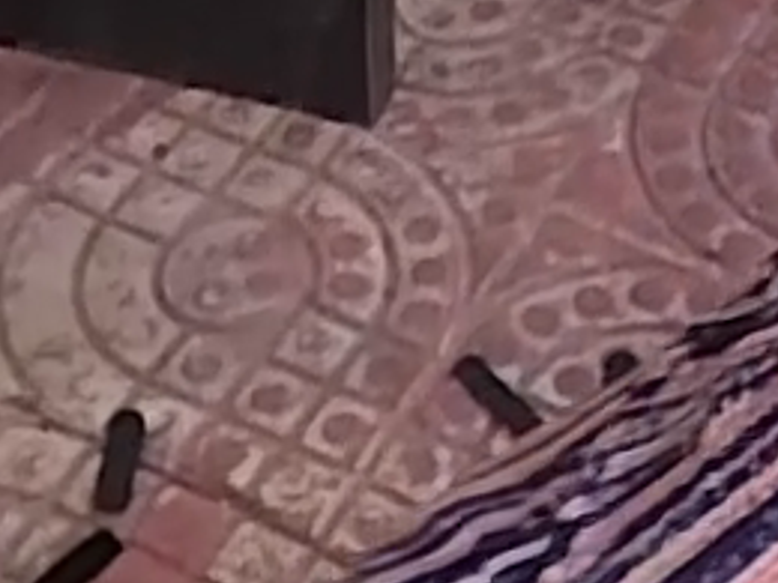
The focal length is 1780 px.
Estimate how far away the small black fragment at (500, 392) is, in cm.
89.2
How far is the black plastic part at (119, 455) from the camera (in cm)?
86.2
